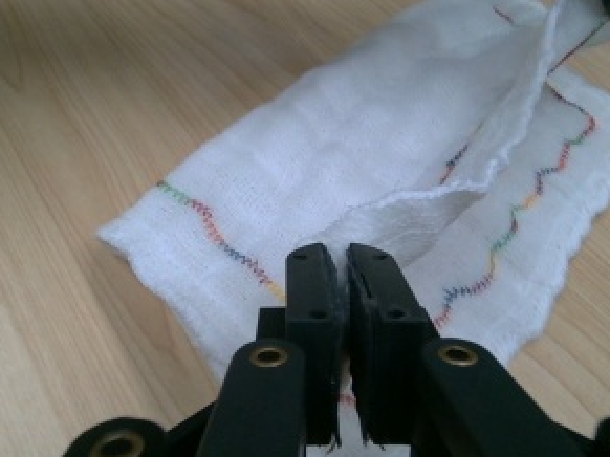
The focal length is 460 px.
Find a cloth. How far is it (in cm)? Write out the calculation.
Pixel: (439, 151)
Edges: (344, 54), (537, 331)
Size in the image = sqrt((537 - 344)**2 + (331 - 54)**2) = 338 px
Real size ~ 15.7 cm
Depth = focal length * real size / size in the image = 460 * 15.7 / 338 = 21.4 cm
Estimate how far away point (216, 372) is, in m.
0.153
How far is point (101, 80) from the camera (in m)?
0.213
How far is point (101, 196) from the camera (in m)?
0.182
